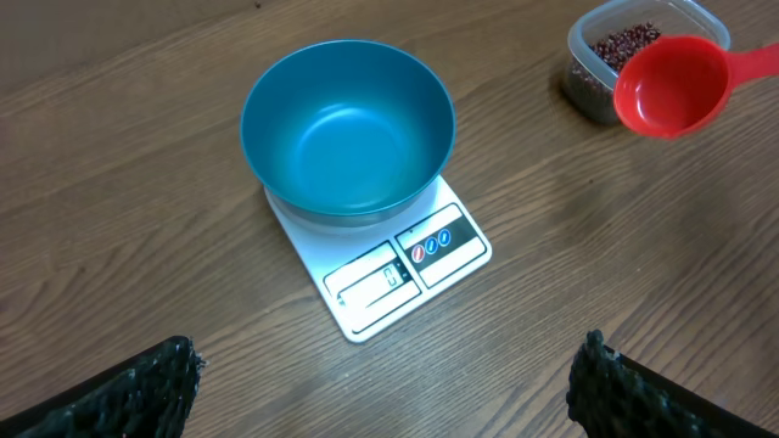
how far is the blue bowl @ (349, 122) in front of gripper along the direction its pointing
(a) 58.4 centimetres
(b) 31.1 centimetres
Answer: b
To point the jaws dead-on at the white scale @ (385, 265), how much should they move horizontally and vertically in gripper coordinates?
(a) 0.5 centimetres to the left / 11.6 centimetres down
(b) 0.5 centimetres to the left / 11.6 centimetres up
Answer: a
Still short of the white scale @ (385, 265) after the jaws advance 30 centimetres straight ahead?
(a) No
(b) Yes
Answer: a
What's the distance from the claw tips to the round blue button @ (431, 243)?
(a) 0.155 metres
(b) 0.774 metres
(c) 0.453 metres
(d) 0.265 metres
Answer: d
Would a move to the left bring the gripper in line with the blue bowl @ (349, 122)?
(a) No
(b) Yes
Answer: b
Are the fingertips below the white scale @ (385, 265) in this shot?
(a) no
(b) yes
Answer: b
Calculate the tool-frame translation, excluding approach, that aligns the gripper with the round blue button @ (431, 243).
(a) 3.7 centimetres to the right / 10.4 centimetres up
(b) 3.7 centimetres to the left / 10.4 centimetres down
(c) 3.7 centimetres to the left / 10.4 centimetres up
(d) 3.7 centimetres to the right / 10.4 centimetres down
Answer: d
